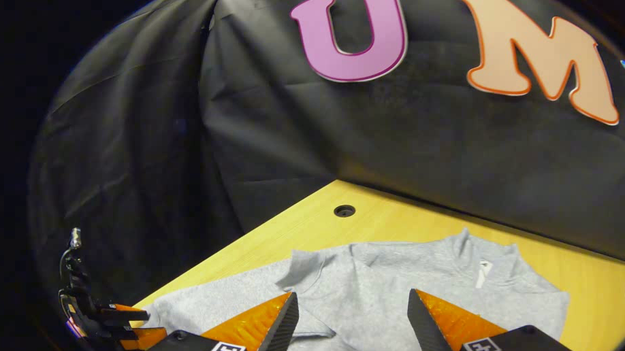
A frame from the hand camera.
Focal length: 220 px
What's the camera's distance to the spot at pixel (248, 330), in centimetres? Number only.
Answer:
8.3
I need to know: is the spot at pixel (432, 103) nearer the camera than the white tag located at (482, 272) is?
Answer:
no
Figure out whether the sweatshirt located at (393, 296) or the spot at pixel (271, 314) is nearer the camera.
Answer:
spot at pixel (271, 314)
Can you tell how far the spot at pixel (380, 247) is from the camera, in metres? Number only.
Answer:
0.347
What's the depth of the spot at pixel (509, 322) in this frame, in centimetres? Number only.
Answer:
12.9
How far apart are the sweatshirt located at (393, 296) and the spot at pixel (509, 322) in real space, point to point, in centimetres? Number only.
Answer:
19.1
